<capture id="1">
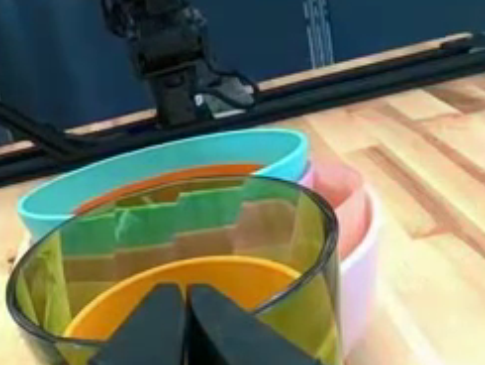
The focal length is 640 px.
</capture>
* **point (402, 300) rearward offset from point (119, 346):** 32.4 cm.
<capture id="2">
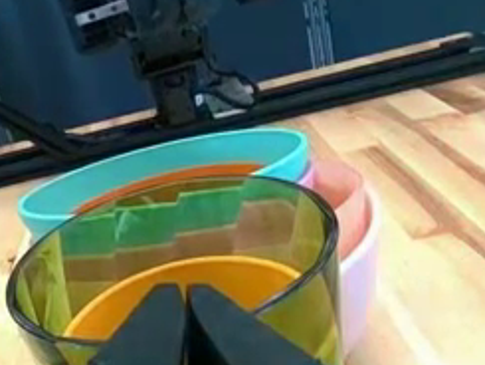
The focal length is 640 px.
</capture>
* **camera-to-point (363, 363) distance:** 35.4 cm.
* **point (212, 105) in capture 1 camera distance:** 77.6 cm.
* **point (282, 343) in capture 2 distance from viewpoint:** 8.3 cm.
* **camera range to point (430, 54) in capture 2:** 81.7 cm.
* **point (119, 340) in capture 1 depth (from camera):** 8.0 cm.
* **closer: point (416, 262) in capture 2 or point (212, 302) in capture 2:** Point (212, 302) in capture 2.
